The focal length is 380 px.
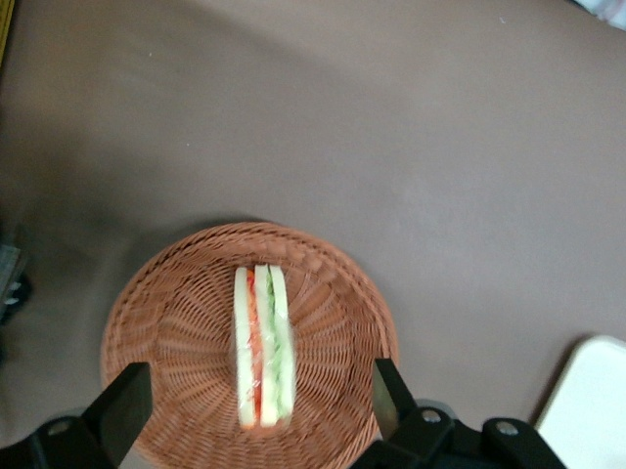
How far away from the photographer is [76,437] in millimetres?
99

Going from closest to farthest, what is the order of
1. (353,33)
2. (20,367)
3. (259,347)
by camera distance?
(259,347) → (353,33) → (20,367)

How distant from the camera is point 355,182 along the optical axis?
1.342 ft

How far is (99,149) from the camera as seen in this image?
387mm

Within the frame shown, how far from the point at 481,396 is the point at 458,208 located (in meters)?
0.230

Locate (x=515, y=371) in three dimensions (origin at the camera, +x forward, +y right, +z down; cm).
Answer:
(45.3, 24.1, 15.9)

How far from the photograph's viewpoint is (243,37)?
0.381 m

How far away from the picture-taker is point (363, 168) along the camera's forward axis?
407 millimetres

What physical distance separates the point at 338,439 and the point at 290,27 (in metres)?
0.433

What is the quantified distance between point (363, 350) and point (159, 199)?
0.884 feet

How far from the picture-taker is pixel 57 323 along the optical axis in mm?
410

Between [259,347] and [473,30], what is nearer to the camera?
[259,347]

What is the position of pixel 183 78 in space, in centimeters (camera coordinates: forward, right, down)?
(38.3, -13.4, -16.3)

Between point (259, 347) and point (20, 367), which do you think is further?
point (20, 367)

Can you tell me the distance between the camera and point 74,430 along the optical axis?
0.102m

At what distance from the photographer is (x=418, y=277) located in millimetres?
429

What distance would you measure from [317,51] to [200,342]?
330mm

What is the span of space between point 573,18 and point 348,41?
0.788 feet

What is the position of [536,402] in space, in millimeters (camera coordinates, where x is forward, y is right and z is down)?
(461, 270, 199)

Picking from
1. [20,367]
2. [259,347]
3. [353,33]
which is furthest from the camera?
[20,367]

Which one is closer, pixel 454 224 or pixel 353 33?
pixel 353 33

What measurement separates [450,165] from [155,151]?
1.031 feet

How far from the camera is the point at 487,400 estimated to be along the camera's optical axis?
1.497 feet
